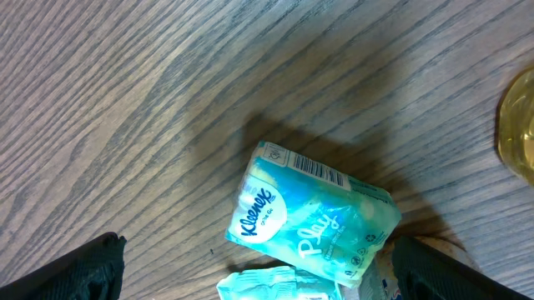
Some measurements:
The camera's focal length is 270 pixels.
The physical width of the mint-green crinkled plastic packet at <314, 217> comes out to 7.3 centimetres.
